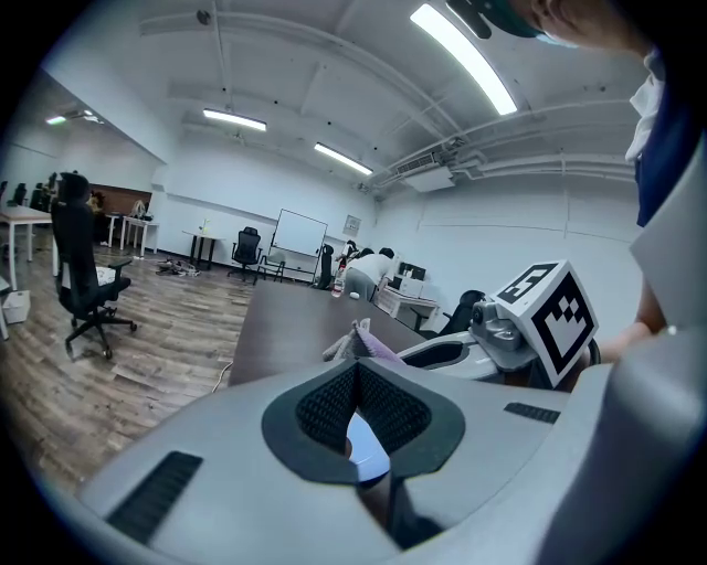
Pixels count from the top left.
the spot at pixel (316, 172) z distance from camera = 14 ft
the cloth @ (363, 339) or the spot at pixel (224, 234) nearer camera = The cloth @ (363, 339)
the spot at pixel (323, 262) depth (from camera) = 9 ft
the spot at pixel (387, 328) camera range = 3 ft
